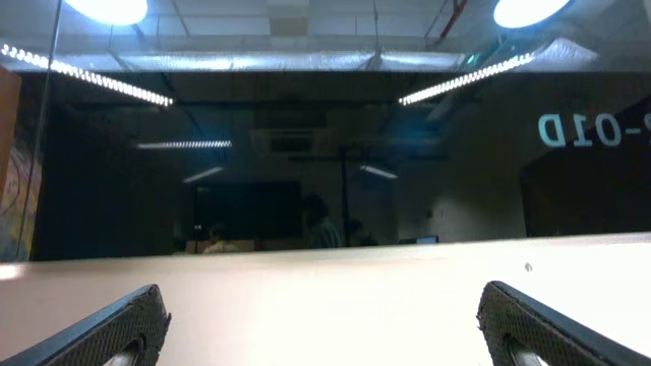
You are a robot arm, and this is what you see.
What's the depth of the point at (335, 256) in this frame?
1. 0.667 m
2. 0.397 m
1
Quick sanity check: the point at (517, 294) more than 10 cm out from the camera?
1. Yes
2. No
2
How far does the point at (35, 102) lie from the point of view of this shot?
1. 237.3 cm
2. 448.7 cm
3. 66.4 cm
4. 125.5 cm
3
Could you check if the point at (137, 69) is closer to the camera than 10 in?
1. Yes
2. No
2
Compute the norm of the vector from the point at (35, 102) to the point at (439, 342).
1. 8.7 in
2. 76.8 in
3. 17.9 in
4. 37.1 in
4
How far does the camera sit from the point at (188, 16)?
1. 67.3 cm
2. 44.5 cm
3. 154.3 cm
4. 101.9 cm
1
